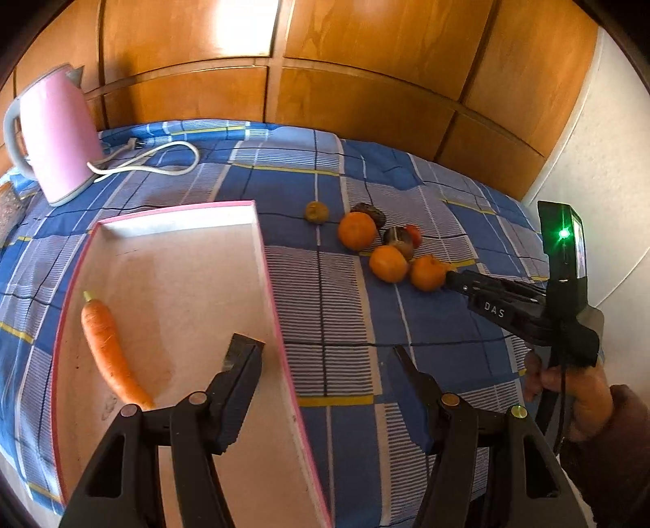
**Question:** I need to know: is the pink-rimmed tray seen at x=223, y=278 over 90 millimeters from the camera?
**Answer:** Yes

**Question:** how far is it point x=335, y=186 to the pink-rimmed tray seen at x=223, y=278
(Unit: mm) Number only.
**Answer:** 213

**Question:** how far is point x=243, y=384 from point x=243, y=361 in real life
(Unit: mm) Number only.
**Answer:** 12

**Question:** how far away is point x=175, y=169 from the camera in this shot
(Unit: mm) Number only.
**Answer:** 299

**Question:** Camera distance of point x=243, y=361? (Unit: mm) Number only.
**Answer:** 97

